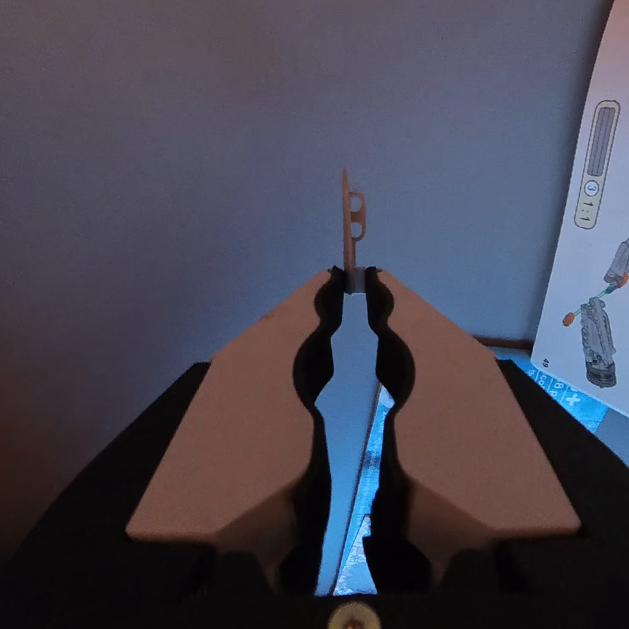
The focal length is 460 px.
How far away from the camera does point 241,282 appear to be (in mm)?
199

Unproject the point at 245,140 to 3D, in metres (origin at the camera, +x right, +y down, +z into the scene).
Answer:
(-0.025, -0.066, 0.175)

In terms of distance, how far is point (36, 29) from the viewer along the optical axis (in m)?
0.160

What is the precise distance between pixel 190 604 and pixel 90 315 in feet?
0.564

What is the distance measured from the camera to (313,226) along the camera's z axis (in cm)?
18.9

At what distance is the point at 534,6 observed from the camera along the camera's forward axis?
0.511 feet

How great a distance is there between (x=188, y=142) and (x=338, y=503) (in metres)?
0.197

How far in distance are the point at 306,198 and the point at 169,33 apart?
7.1cm

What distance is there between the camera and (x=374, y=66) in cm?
16.4

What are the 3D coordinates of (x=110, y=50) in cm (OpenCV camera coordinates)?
(-6.8, -9.0, 16.2)

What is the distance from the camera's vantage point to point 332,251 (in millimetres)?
194

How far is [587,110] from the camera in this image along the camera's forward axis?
0.164 meters

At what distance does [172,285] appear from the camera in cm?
19.9

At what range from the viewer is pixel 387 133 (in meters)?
0.174

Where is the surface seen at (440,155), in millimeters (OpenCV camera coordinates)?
(51, -64, 178)
